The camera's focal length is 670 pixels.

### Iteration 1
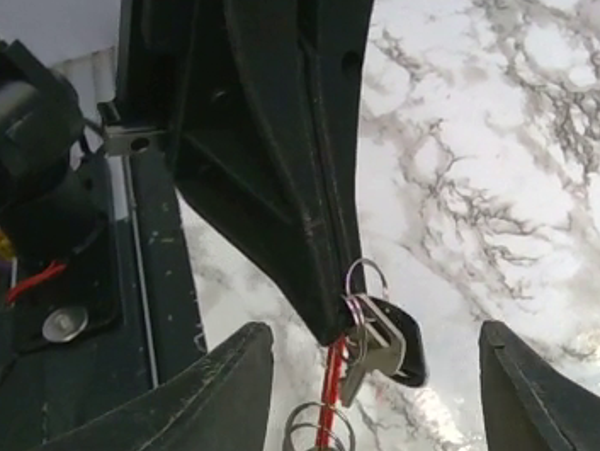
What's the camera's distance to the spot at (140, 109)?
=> Somewhere near 22.8 cm.

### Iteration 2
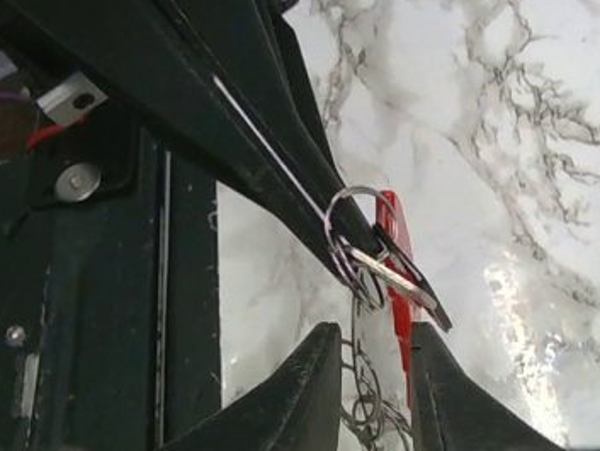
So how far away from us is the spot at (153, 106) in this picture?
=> Roughly 14.2 cm.
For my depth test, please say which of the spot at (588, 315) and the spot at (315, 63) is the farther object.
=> The spot at (315, 63) is more distant.
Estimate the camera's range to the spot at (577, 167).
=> It's about 35.3 cm away.
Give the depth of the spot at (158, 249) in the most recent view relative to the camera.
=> 40.5 cm from the camera.
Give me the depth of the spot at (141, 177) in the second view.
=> Looks like 43.5 cm.
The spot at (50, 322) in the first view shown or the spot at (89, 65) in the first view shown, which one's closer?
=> That would be the spot at (50, 322) in the first view shown.
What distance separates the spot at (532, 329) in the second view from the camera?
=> 31.0 cm from the camera.
